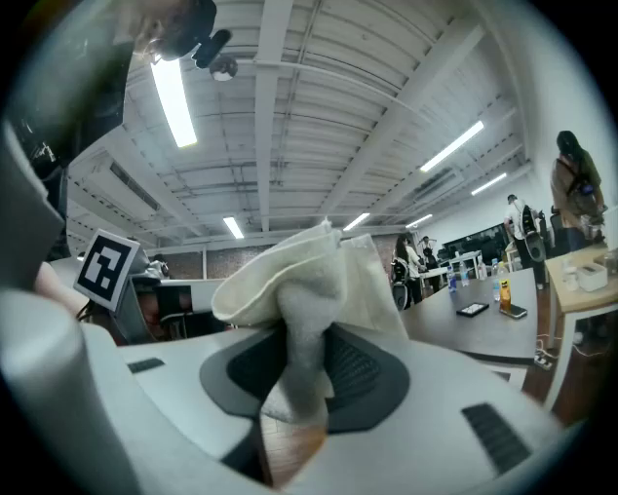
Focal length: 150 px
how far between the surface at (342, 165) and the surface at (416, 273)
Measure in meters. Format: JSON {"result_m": 2.213}
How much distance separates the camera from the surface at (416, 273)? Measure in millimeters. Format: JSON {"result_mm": 2018}
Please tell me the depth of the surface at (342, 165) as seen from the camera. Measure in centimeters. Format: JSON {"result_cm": 238.9}
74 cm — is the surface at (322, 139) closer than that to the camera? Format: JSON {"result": false}
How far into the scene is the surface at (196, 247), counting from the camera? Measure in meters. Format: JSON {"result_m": 3.821}
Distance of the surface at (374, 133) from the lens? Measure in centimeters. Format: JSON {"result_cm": 166.9}
